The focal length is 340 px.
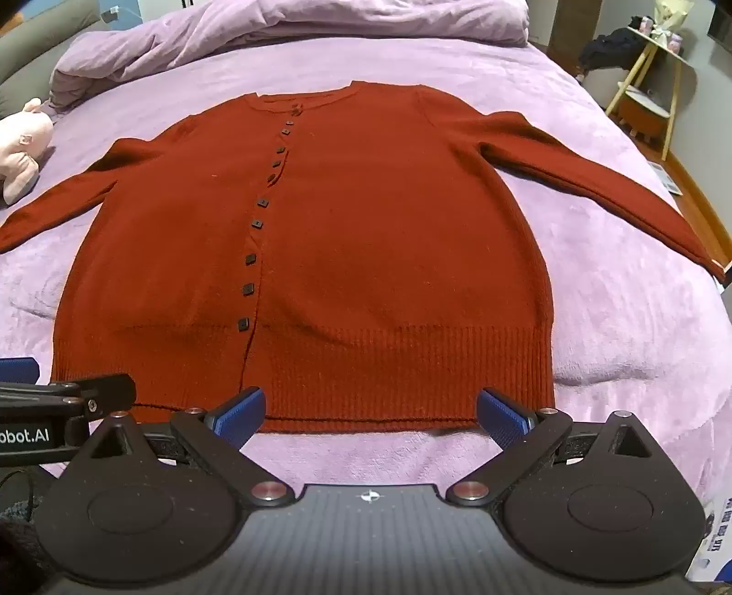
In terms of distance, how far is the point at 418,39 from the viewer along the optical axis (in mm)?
656

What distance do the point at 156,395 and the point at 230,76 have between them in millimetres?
677

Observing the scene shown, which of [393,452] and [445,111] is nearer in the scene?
[393,452]

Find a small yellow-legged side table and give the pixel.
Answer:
(649, 92)

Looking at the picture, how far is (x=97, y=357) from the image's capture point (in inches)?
9.55

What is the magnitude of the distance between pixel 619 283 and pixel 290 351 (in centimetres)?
32.6

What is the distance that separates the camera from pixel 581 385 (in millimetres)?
256

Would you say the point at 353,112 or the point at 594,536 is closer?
the point at 594,536

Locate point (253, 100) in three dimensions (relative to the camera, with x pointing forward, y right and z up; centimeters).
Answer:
(45.2, -18.9, 34.3)

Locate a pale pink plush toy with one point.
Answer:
(23, 146)

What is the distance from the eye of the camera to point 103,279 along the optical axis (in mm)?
277

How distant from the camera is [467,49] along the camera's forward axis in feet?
2.016

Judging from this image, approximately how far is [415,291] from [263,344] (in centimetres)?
13.0

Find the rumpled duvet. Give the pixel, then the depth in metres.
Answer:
(274, 27), 0.665 metres

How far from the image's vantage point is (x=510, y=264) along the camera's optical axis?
29.1cm

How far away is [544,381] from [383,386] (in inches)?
4.90

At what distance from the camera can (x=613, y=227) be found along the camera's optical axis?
311 millimetres

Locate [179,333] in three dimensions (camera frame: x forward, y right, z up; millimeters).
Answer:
(257, -163, -19)

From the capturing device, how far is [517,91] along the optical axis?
1.547 feet

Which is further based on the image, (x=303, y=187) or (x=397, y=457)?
(x=303, y=187)
